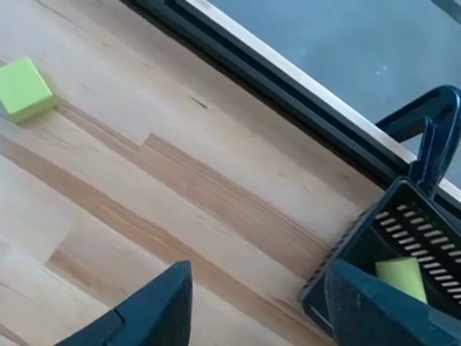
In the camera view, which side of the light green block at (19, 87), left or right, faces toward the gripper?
Right.
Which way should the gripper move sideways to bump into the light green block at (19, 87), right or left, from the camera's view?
Left.
